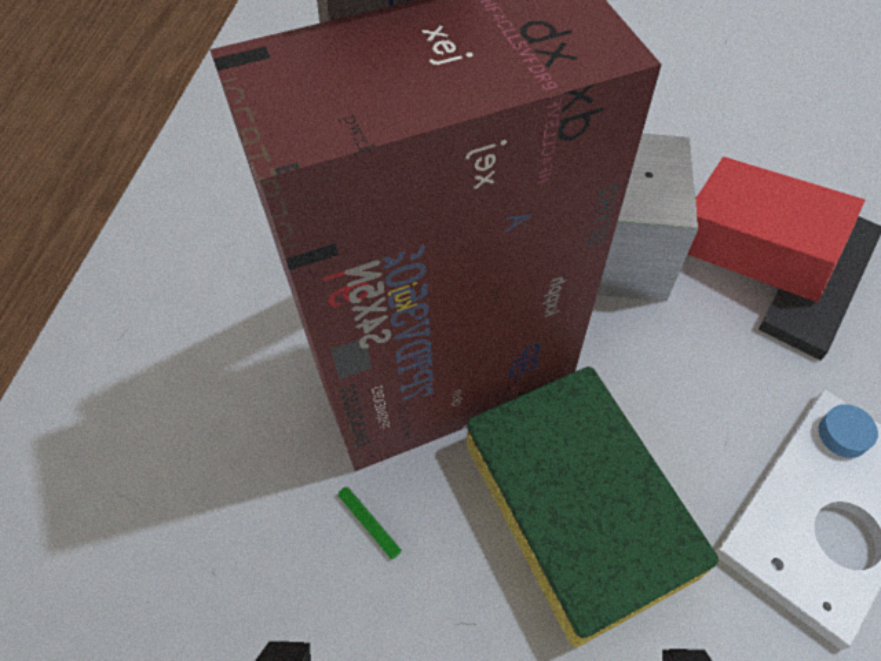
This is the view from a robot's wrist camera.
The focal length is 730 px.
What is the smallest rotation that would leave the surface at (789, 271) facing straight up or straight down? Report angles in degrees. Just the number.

90

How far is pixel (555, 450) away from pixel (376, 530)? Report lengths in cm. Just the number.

9

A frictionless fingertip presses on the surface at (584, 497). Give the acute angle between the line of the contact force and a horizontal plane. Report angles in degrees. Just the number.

90

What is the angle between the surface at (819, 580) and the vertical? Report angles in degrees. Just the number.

90

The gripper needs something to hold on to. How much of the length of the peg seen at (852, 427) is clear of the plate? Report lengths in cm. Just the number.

1

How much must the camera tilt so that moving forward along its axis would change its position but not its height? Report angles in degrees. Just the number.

58

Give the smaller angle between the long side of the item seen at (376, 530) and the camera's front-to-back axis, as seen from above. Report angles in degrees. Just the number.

39

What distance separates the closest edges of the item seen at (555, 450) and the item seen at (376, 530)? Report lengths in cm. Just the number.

5

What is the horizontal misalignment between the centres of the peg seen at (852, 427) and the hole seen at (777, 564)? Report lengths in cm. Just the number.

8

